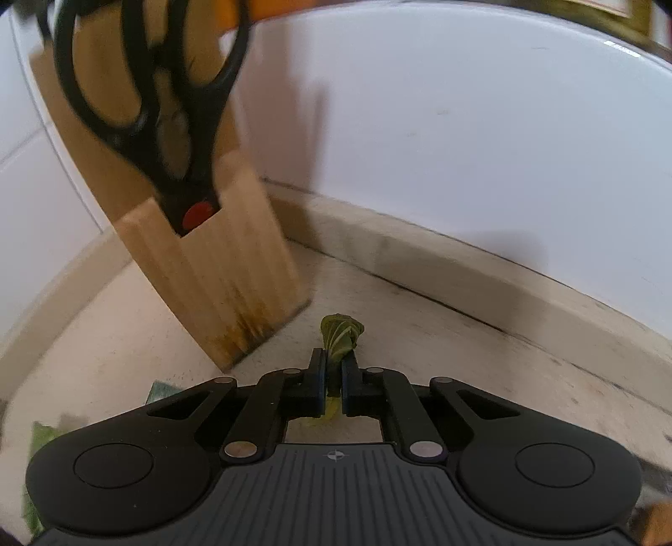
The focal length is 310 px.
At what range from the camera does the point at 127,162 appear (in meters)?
0.093

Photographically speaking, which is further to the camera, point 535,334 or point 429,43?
point 535,334

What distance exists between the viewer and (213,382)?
8.7 cm

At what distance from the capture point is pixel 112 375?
18.7 centimetres

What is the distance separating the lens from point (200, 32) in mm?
78

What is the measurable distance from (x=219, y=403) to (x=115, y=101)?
10.1 centimetres

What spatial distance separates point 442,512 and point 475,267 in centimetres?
14.0

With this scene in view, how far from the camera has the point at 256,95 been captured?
0.173 m

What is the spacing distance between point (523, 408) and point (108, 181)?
0.159 m

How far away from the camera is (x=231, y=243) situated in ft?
0.485

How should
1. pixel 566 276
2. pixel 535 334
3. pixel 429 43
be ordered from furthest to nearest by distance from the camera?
1. pixel 535 334
2. pixel 566 276
3. pixel 429 43

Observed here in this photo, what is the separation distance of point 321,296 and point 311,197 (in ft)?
0.225

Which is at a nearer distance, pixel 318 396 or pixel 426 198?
pixel 318 396

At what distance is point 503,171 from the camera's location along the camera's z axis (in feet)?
0.400

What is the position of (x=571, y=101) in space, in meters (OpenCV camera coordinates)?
(0.091, -0.072, 0.079)

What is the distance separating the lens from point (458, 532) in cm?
3.5

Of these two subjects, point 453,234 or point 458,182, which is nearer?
point 458,182

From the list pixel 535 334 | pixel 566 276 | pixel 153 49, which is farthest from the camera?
pixel 535 334

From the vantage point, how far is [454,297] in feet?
0.593

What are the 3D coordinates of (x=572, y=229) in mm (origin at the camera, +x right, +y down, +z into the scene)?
(110, -27, 114)

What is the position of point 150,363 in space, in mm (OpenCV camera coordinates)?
(-131, 54, 191)

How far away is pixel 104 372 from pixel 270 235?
0.573 ft

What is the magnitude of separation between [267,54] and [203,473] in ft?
0.659
